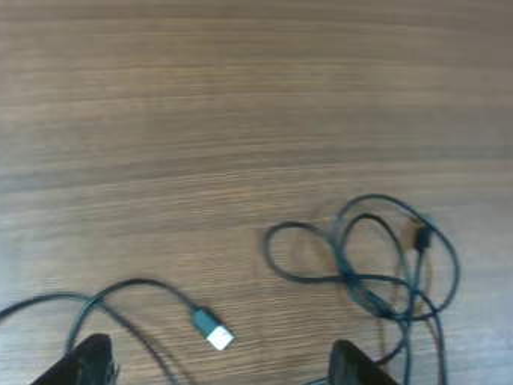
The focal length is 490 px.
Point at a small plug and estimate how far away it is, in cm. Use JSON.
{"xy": [215, 331], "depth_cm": 32.9}
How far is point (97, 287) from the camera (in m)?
0.329
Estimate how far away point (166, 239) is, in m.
0.349
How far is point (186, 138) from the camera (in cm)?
37.6
